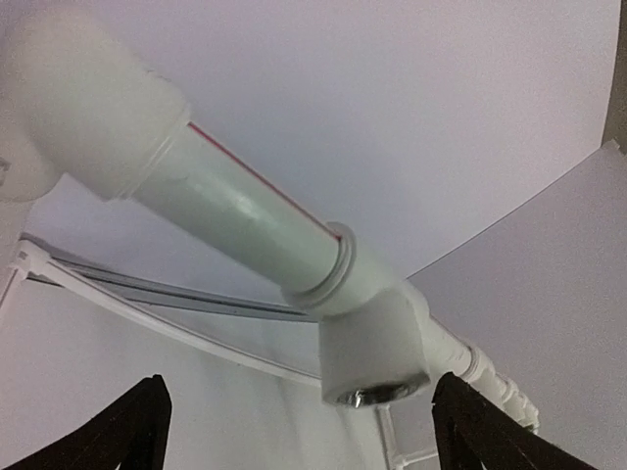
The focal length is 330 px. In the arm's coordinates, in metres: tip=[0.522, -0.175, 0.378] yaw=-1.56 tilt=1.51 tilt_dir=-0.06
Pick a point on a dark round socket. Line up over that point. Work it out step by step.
Dark round socket: at (377, 394)
Going straight down, the gripper lands at: (47, 467)
Gap right in the image ≈ 0.027 m
Gap up in the image ≈ 0.008 m
Image right, in the arm's axes = (cos(yaw), sin(yaw)) = (cos(-1.56), sin(-1.56)) = (0.011, -1.000)
Image up, in the arm's axes = (-sin(yaw), cos(yaw)) = (1.000, 0.011)
Move = gap right * image right + gap up * image up = 0.027 * (0.011, -1.000) + 0.008 * (1.000, 0.011) = (0.008, -0.027) m
New position = tip + move = (0.522, -0.175) + (0.008, -0.027) = (0.530, -0.202) m
Distance to move = sqrt(0.008^2 + (-0.027)^2) = 0.028 m
Lined up already (within 0.02 m)? 0.028 >= 0.02, so no
